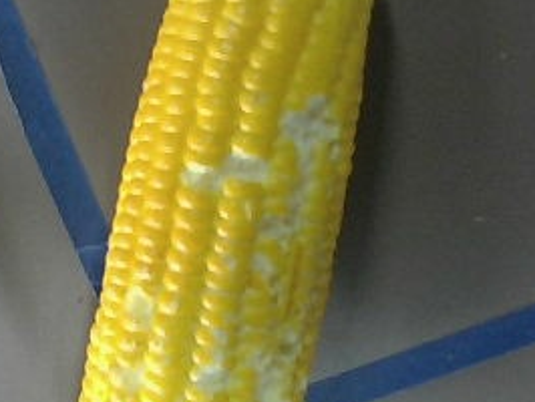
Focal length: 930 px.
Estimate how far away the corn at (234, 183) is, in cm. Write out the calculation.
Real size ≈ 4.7 cm
Edge pixels: (125, 162), (342, 205)
Size in pixels = sqrt((342 - 125)^2 + (205 - 162)^2) = 221 px
Distance from the camera = focal length * real size / size in pixels = 930 * 4.7 / 221 = 19.8 cm
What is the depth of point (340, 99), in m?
0.190
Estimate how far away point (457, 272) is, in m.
0.235
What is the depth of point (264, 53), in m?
0.182
